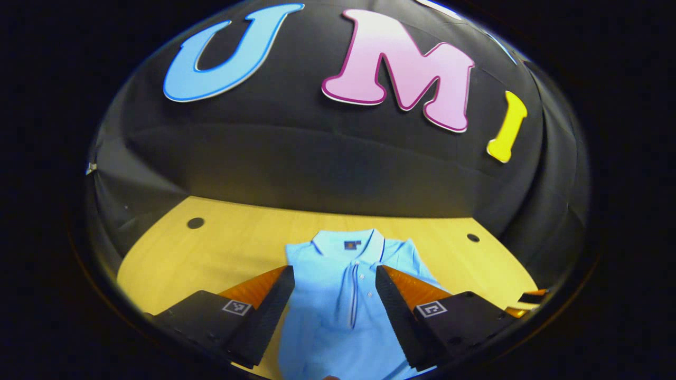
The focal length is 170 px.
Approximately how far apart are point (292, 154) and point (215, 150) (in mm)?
186

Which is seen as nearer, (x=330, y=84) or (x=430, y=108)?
(x=330, y=84)

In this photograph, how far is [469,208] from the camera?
50.9 cm

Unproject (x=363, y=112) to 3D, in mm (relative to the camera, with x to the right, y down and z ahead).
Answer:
(41, -170, 281)

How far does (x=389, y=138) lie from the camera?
0.32 metres

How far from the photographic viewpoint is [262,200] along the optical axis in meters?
0.41

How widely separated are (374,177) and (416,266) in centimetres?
25.0

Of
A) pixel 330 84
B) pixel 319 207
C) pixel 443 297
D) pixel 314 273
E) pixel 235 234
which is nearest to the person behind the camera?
pixel 443 297

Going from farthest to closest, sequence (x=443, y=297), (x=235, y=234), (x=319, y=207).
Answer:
(x=319, y=207), (x=235, y=234), (x=443, y=297)

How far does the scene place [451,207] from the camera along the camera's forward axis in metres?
0.49

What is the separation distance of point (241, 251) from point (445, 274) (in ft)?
1.43

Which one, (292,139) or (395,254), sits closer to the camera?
(292,139)

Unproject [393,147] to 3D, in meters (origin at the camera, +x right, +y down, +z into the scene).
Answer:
(0.108, -0.110, 0.336)

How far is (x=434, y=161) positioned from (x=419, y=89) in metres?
0.20

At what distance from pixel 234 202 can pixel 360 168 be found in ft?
1.19

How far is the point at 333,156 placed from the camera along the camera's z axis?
341 mm

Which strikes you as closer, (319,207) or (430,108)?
(430,108)

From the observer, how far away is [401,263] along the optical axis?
1.055 ft

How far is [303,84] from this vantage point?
0.768 feet

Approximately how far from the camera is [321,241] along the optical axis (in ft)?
1.14

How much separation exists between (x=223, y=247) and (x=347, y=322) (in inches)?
10.98

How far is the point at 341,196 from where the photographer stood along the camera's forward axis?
0.42 m

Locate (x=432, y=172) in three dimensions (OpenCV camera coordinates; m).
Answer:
(0.232, -0.062, 0.388)
